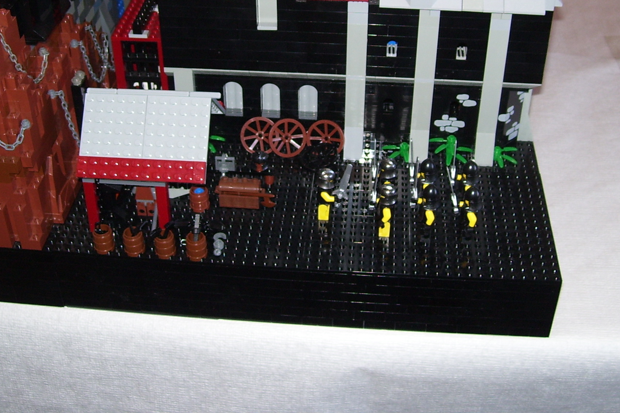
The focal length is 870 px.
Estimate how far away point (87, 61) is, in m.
0.745
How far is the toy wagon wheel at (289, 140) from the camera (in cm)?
75.6
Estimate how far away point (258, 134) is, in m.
0.756
